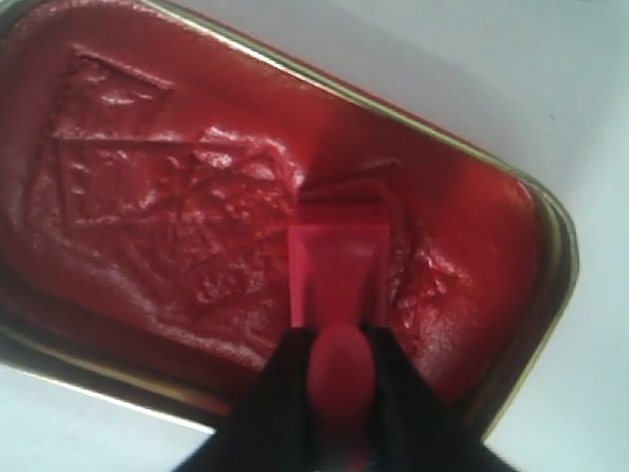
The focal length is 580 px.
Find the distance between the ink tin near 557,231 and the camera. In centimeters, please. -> The depth is 14.1 centimeters.
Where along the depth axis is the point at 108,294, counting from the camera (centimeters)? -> The point at 108,294 sits about 13.9 centimeters away.
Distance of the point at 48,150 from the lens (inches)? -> The depth is 5.0 inches.
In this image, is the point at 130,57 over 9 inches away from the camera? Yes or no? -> No
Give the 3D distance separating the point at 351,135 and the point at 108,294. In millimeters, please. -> I get 68 millimeters.
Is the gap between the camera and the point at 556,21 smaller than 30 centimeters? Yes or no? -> Yes
